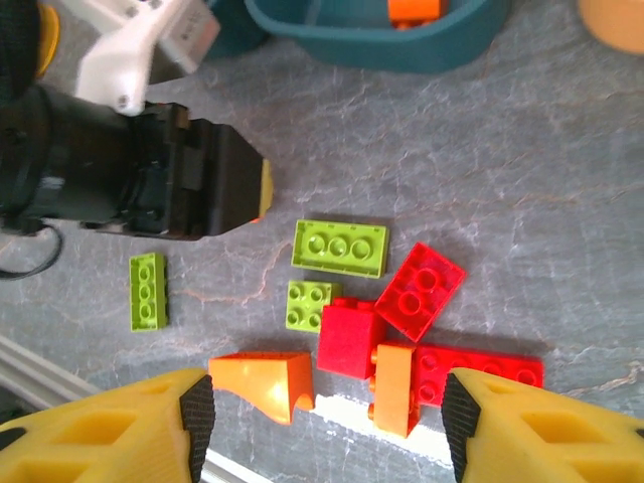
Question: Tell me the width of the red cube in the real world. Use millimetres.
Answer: 35 mm.

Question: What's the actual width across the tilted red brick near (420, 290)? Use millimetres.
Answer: 33 mm.

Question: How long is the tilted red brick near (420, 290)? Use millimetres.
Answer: 48 mm.

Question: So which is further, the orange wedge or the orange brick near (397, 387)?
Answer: The orange wedge.

